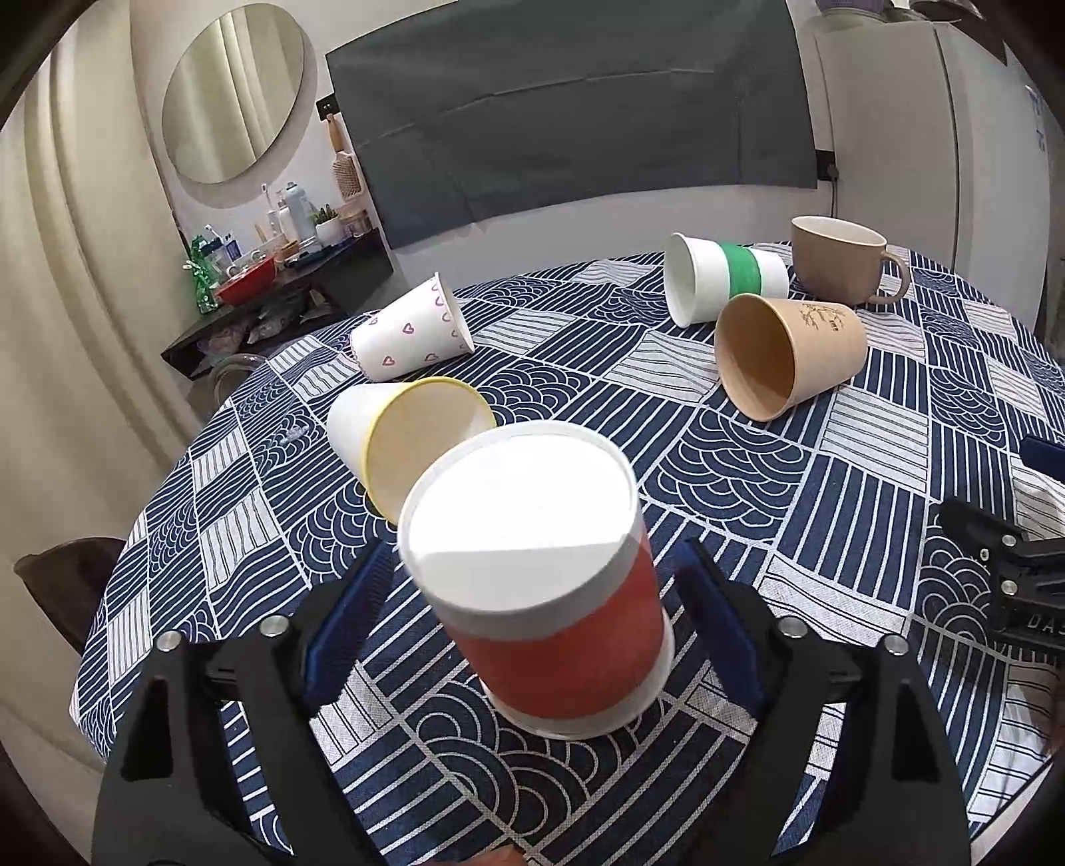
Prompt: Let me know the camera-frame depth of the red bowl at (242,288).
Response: roughly 29.5 inches

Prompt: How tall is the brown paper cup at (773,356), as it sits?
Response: roughly 2.5 inches

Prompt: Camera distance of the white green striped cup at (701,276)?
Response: roughly 10.0 inches

